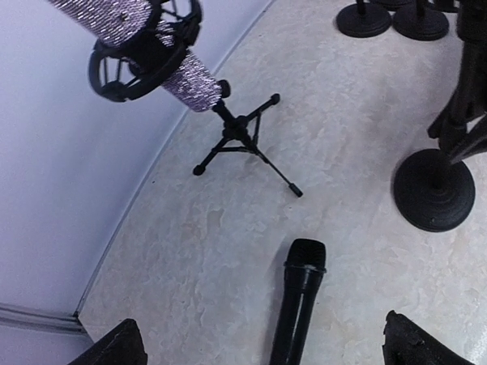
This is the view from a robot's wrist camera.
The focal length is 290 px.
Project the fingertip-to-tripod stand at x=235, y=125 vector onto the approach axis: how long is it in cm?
approximately 31.8 cm
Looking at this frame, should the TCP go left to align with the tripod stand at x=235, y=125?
yes
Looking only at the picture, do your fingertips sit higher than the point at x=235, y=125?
no
